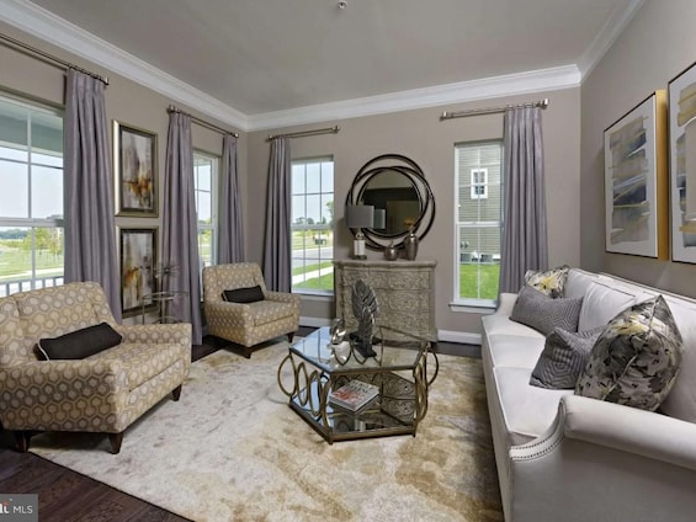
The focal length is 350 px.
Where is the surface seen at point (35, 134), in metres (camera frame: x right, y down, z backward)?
(-2.45, -0.99, -2.71)

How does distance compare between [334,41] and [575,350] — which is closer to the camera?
[575,350]

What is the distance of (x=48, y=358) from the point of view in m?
2.00

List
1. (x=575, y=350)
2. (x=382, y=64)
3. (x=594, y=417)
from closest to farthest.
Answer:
1. (x=594, y=417)
2. (x=575, y=350)
3. (x=382, y=64)

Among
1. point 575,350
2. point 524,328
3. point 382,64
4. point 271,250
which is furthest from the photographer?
point 271,250

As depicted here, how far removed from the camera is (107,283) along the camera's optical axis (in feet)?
9.78

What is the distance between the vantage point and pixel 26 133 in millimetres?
2662

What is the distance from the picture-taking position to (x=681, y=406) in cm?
116

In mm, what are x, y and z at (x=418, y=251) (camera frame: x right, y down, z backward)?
(832, -108, -4087)

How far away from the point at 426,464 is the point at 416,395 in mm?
356

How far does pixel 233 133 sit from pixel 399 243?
102 inches

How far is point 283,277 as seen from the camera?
457 cm

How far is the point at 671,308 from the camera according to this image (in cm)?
148

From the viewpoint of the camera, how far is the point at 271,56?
10.4ft

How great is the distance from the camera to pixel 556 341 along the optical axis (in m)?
1.62

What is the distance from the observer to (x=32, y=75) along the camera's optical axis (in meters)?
2.57

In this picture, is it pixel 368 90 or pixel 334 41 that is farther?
pixel 368 90

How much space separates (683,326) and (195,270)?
394 centimetres

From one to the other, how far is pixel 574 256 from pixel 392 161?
220 cm

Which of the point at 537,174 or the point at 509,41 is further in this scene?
the point at 537,174

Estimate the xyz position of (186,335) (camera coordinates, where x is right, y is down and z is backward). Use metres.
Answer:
(-1.18, 0.55, -2.54)

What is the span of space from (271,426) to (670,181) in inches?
109

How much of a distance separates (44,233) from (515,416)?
350 cm
